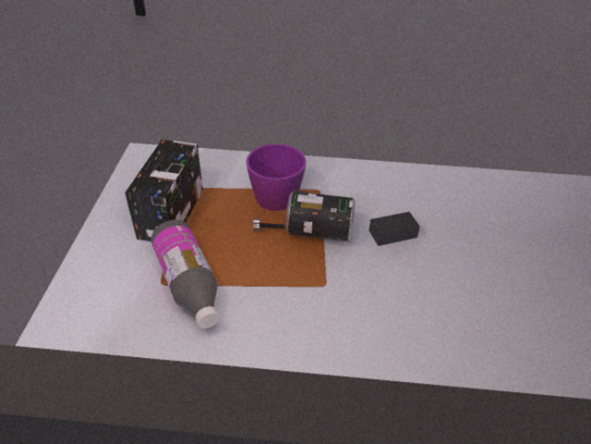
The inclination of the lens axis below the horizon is 43 deg.
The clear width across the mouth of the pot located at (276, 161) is 9.7cm.
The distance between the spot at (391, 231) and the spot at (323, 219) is 12.0cm.
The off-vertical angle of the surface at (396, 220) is 90 deg.
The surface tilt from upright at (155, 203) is 0 deg.
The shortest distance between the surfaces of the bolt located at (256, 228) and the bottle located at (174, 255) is 10.3cm.
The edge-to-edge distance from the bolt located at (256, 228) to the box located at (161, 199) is 11.9cm.
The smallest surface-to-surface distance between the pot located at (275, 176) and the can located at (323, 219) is 1.0cm.
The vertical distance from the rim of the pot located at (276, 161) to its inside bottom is 8.0cm.
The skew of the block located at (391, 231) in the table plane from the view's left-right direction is 17 deg.
